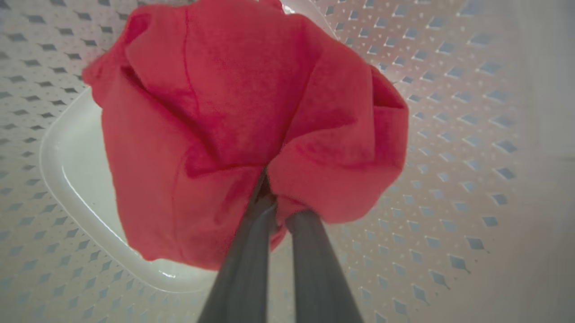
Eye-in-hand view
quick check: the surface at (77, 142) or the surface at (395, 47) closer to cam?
The surface at (395, 47)
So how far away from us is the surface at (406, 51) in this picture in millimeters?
131 mm
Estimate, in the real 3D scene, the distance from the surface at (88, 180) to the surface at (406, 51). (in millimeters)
262 mm
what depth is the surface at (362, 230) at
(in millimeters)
174 mm
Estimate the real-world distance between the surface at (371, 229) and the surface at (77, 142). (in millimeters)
244 mm
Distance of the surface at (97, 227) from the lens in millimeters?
185 mm
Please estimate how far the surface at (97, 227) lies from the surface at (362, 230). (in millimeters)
221 mm
